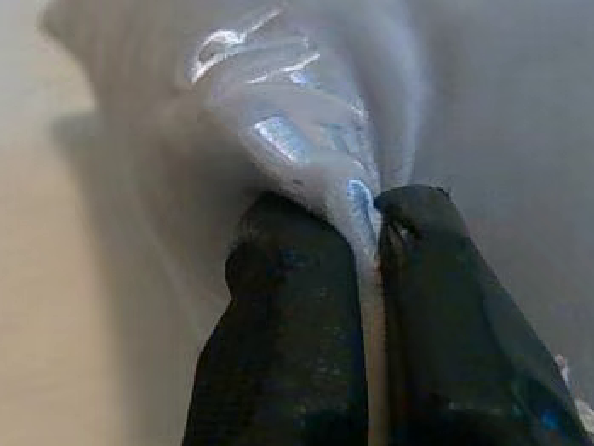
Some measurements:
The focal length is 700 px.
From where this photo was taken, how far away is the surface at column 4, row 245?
Around 34.0 cm
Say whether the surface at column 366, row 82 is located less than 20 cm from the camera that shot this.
Yes
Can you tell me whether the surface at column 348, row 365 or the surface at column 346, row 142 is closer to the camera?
The surface at column 348, row 365
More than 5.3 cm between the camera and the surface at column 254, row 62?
Yes
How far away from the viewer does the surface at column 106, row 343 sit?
Around 30.5 cm
